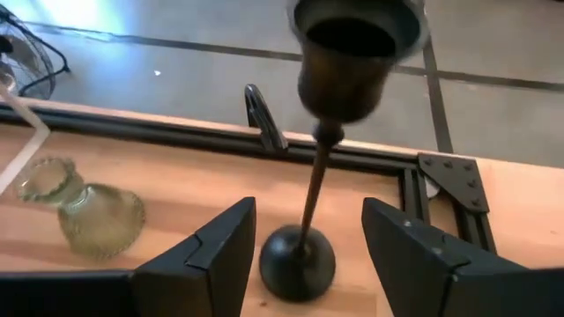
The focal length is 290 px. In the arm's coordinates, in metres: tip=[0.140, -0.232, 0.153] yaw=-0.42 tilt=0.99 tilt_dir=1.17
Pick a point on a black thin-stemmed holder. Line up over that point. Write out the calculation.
Black thin-stemmed holder: pixel (296, 254)
Where the gripper would land: (306, 292)
Gap right in the picture: about -0.007 m
Gap up in the picture: about 0.028 m
Picture right, in the arm's axes = (cos(yaw), sin(yaw)) = (cos(-0.42), sin(-0.42)) = (0.913, -0.408)
Picture up, in the arm's axes = (-sin(yaw), cos(yaw)) = (0.408, 0.913)
Move = gap right * picture right + gap up * picture up = -0.007 * (0.913, -0.408) + 0.028 * (0.408, 0.913) = (0.005, 0.028) m
Target = tip + move = (0.140, -0.232) + (0.005, 0.028) = (0.145, -0.204) m
Distance to move = sqrt(0.005^2 + 0.028^2) = 0.028 m
Lined up to begin with (within 0.02 m)? 0.028 >= 0.02, so no
